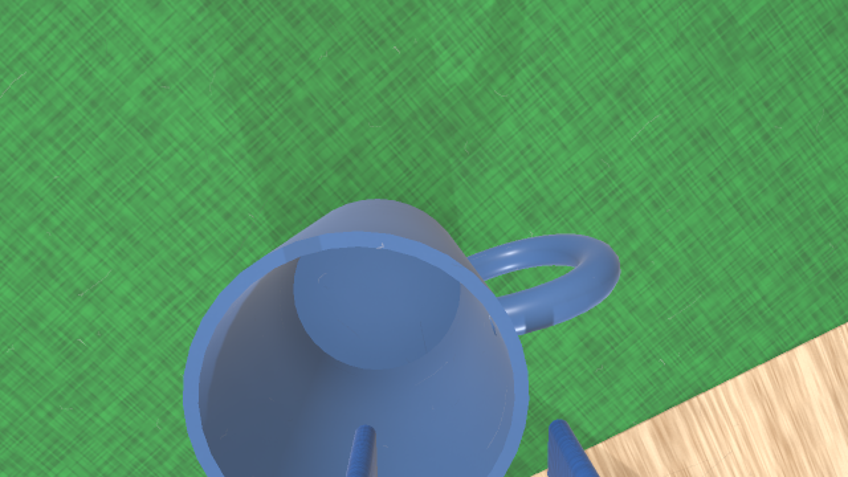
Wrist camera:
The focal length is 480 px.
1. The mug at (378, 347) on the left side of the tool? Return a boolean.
True
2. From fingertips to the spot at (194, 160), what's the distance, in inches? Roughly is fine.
Looks like 5 inches.
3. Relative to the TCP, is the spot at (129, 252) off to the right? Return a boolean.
False
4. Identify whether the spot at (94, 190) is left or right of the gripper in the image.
I'm going with left.
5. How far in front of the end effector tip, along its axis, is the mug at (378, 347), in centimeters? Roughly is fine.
8 centimeters along the approach axis.
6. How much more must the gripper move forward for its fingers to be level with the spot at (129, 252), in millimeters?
Approximately 76 millimeters.
